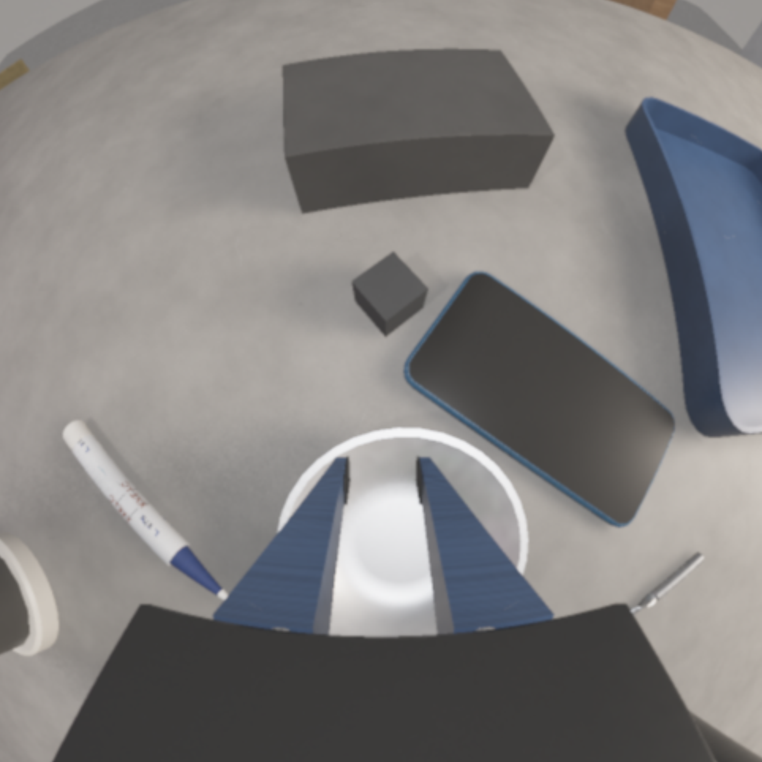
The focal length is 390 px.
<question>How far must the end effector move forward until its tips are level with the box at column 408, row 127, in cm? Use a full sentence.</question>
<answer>Measured along the approach axis, the fingertips are short of the box at column 408, row 127 by 7.1 cm.</answer>
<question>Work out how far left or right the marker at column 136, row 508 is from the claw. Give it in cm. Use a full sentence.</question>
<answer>The arm's lateral step to align the jaws with the marker at column 136, row 508 is 12.3 cm to the left.</answer>
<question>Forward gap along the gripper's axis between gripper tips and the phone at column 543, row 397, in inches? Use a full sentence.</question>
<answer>Depth-wise, along the approach, the phone at column 543, row 397 lies in front of the fingers by 1.8 in.</answer>
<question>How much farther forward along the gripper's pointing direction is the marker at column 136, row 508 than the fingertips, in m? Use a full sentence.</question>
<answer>Looking down the gripper's axis, the fingertips are behind the marker at column 136, row 508 by 0.011 m.</answer>
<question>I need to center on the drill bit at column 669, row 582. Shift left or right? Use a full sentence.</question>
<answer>To center on the drill bit at column 669, row 582, the arm must translate right.</answer>
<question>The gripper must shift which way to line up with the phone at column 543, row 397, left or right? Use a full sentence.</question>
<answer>The phone at column 543, row 397 lies to the gripper's right.</answer>
